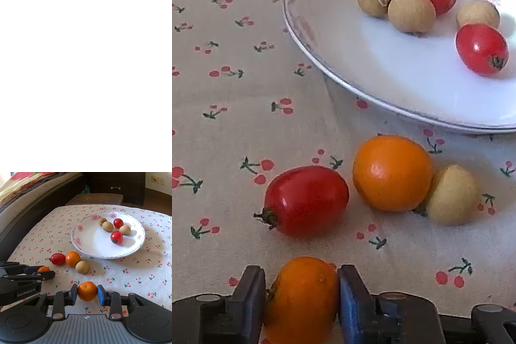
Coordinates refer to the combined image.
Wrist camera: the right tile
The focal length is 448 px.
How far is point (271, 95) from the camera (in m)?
0.237
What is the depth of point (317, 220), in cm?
17.8
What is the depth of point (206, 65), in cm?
24.9
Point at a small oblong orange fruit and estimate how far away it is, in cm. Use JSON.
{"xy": [301, 305], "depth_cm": 13.7}
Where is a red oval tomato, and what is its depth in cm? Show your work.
Position in the image: (306, 202)
Edges: (264, 211), (350, 193)
Apparent span = √((350 - 264)² + (211 - 193)²) = 88 px
True span ≈ 3.7 cm
Depth = focal length × true span / apparent span = 448 × 3.7 / 88 = 18.8 cm
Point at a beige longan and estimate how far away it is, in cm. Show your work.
Position in the image: (453, 193)
Edges: (444, 226), (465, 168)
Apparent span = √((465 - 444)² + (226 - 168)²) = 62 px
True span ≈ 2.7 cm
Depth = focal length × true span / apparent span = 448 × 2.7 / 62 = 19.5 cm
